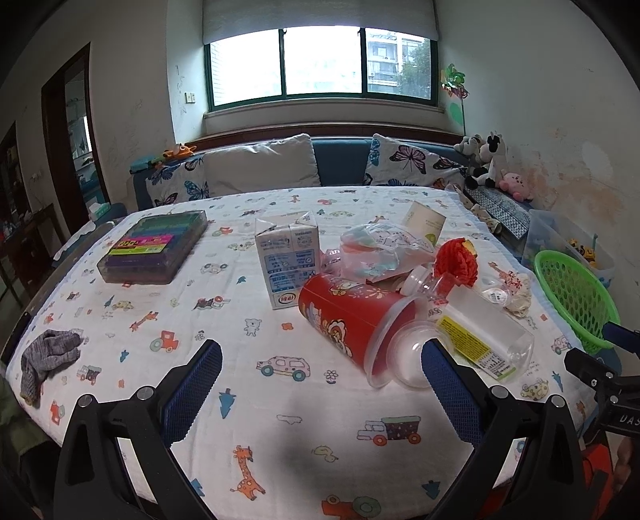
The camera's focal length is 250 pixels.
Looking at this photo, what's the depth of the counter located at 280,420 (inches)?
7.4 in.
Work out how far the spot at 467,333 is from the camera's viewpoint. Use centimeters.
19.5 cm.
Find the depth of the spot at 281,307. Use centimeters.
29.6 cm.
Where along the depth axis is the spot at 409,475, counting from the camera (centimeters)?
13.7 cm.
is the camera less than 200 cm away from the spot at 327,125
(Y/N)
Y.
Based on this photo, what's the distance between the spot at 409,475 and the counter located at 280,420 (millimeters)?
122 mm.
